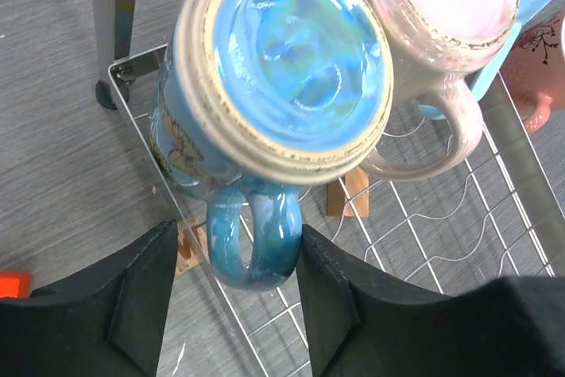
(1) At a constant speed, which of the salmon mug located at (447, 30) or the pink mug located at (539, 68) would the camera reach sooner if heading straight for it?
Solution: the salmon mug
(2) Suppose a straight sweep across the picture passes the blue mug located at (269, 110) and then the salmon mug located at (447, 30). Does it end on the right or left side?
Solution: right
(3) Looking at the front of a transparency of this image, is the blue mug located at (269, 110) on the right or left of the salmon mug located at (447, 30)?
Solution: left
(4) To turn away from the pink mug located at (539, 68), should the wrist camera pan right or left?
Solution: left
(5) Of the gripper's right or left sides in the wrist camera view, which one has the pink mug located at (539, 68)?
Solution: right
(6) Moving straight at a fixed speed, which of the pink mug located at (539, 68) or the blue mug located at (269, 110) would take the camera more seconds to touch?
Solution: the pink mug
